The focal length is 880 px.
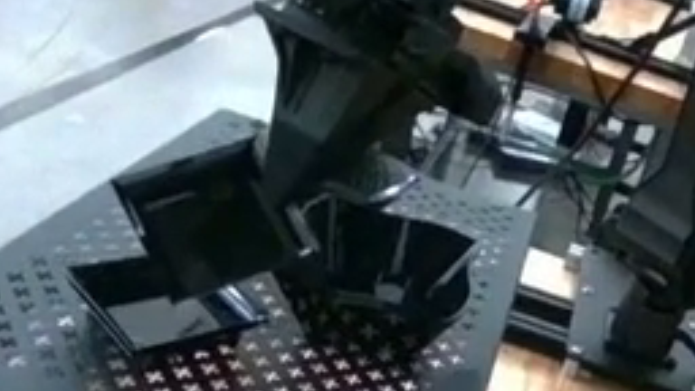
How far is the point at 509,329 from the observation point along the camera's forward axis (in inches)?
28.49

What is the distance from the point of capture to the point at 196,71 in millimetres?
3469

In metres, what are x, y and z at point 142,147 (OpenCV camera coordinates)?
(-0.574, -0.132, 2.818)

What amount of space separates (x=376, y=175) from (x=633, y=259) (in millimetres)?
275

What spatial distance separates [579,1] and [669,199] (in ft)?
3.396

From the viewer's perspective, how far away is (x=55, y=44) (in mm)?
3394

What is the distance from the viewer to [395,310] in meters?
0.404

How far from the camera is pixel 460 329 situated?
0.448m

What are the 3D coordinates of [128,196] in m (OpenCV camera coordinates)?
(-0.084, 0.002, 0.386)

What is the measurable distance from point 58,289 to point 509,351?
402 mm

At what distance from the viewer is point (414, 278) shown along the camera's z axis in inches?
17.87

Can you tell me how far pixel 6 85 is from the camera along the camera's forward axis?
3011mm

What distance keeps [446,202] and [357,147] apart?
206 mm

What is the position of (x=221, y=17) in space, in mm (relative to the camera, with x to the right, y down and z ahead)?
(-502, -752, 4068)

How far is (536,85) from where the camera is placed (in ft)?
5.624

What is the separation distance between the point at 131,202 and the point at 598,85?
1.446 m

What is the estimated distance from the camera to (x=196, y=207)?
0.388m
